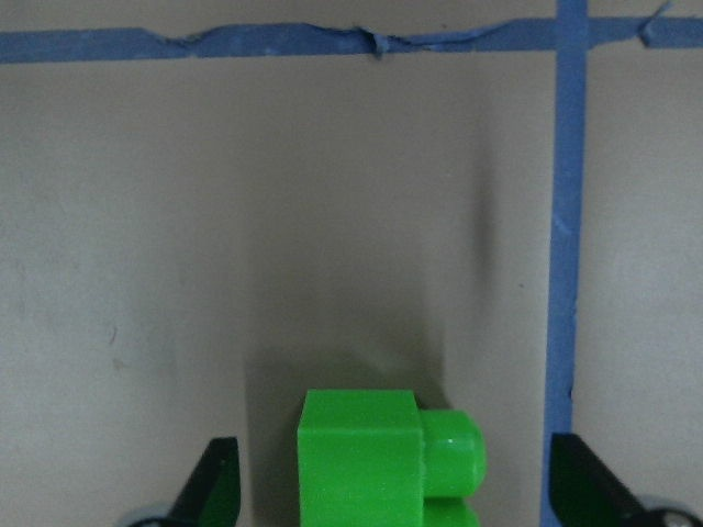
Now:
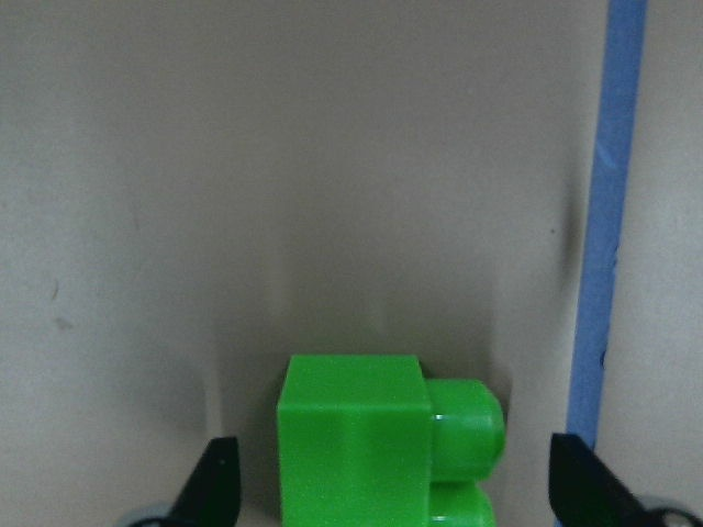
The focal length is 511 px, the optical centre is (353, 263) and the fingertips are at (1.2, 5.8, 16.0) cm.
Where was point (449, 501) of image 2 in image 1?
[441, 516]
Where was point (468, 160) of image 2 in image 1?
[449, 229]
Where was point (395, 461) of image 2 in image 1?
[393, 478]
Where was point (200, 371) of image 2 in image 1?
[231, 402]
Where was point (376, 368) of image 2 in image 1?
[378, 401]
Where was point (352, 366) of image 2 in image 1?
[357, 399]
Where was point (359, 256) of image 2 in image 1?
[362, 307]
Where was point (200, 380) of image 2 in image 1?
[231, 410]
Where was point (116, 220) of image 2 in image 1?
[166, 278]
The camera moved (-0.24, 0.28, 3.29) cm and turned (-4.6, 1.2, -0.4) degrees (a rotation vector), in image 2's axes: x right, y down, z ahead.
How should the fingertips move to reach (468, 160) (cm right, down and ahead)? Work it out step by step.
Match in image 1: (449, 229)
Lens distortion: small
With the camera's turn undone = (449, 229) rotated by (4.6, -1.2, 0.4) degrees = (439, 188)
Parallax in x = 439 - 468 = -29 px
Pixels from centre = 439 - 353 = 86 px
Depth = (focal length * move right - pixels from centre * move ahead) / parallax = (511 * (-0.24) - 86 * 3.29) / (-29) = (-122.64 - 282.94) / (-29) = -405.58 / (-29) = 14.0 cm
Right of the camera = (x - centre x) * depth / focal length = (468 - 353) * 14.0 / 511 = 3.2 cm
Down from the camera = (y - centre y) * depth / focal length = (160 - 263) * 14.0 / 511 = -2.8 cm
Offset = (right, down, depth) - fingertips = (3.2, -2.8, 14.0) - (1.2, 5.8, 16.0) = (2.0, -8.6, -2.0) cm
Between the fingers? no
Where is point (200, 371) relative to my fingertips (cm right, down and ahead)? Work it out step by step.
Match in image 1: (231, 402)
Lens distortion: small
With the camera's turn undone = (231, 402) rotated by (4.6, -1.2, 0.4) degrees = (221, 359)
Parallax in x = 221 - 200 = 21 px
Pixels from centre = 221 - 353 = -132 px
Depth = (focal length * move right - pixels from centre * move ahead) / parallax = (511 * (-0.24) - (-132) * 3.29) / 21 = (-122.64 - (-434.28)) / 21 = 311.64 / 21 = 14.8 cm
Right of the camera = (x - centre x) * depth / focal length = (200 - 353) * 14.8 / 511 = -4.4 cm
Down from the camera = (y - centre y) * depth / focal length = (371 - 263) * 14.8 / 511 = 3.1 cm
Offset = (right, down, depth) - fingertips = (-4.4, 3.1, 14.8) - (1.2, 5.8, 16.0) = (-5.6, -2.7, -1.2) cm
Between the fingers? no
